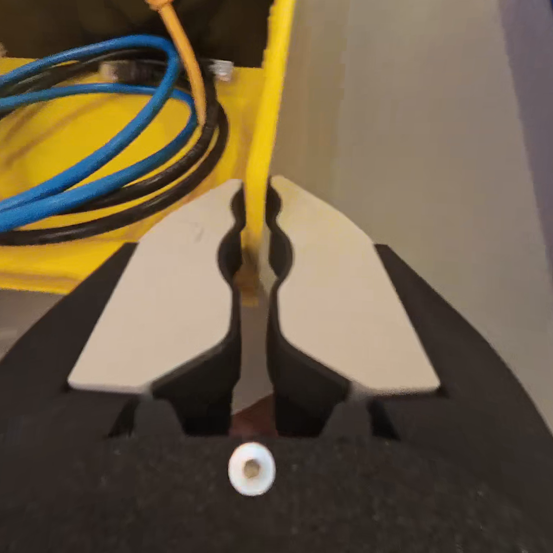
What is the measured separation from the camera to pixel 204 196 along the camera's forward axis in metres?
0.109

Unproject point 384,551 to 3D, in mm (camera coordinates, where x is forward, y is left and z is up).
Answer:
(50, -12, -30)

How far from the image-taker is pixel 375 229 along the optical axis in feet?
0.622

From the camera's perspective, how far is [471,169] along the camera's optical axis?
0.647 feet

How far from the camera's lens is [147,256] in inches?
3.50

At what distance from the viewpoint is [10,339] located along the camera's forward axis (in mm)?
178

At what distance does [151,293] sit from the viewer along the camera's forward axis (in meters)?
0.081

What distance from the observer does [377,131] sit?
204mm

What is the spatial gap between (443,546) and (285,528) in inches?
0.71

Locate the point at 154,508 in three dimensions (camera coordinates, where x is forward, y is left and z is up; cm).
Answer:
(5.1, 1.5, -2.7)

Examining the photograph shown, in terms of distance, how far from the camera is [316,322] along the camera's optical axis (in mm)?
78

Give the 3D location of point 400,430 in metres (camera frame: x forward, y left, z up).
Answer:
(0.064, -0.019, -0.022)

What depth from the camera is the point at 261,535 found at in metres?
0.050
